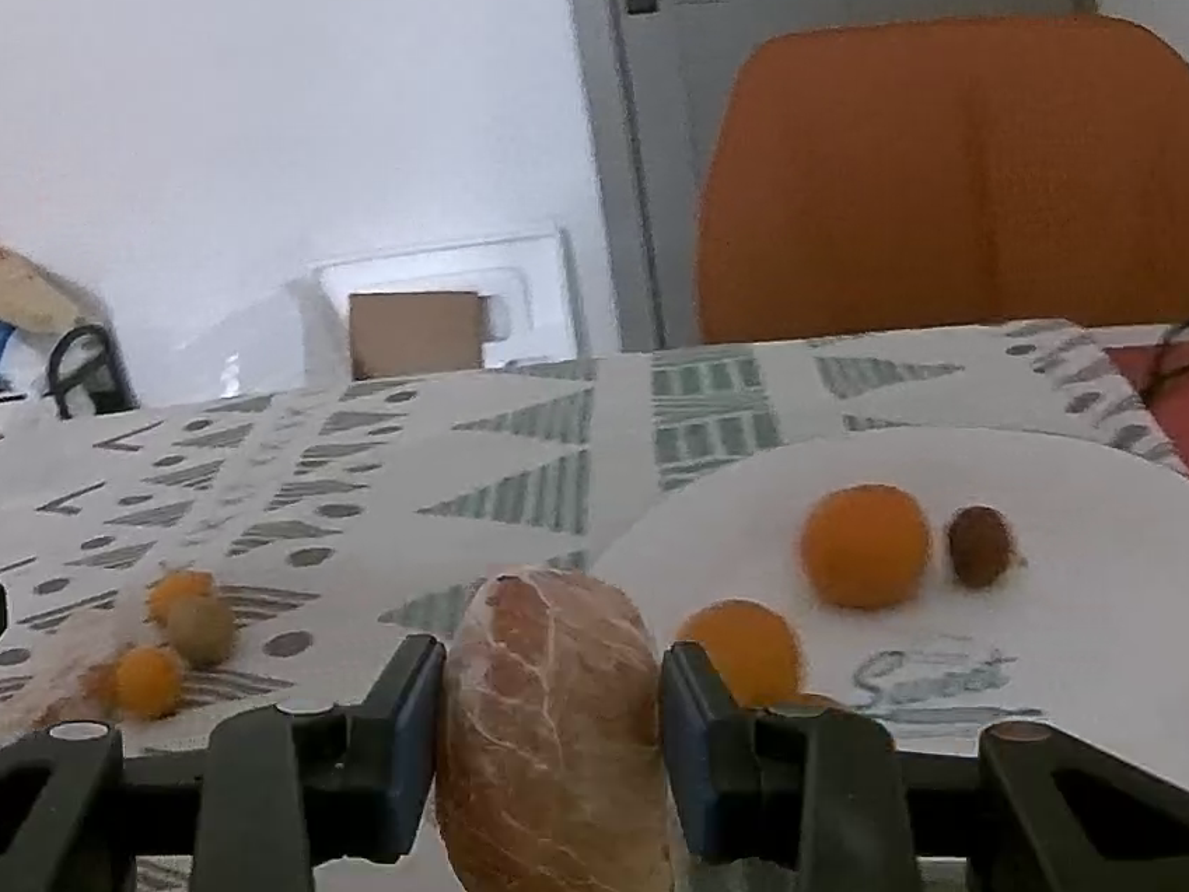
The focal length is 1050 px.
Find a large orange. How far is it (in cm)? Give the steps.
Location: (867, 538)
Edges: (800, 547), (930, 547)
Size in pixels = 930 − 800 = 130 px
Physical size ≈ 4.2 cm
Distance = focal length × physical size / size in pixels = 1050 × 4.2 / 130 = 33.9 cm
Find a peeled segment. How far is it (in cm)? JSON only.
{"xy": [548, 747], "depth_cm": 11.4}
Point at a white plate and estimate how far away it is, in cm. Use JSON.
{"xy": [1140, 626], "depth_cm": 27.1}
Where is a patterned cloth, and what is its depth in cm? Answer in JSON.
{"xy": [346, 520], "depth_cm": 43.9}
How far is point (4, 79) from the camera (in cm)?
179.3
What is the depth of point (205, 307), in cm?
192.3
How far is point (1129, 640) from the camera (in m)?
0.270
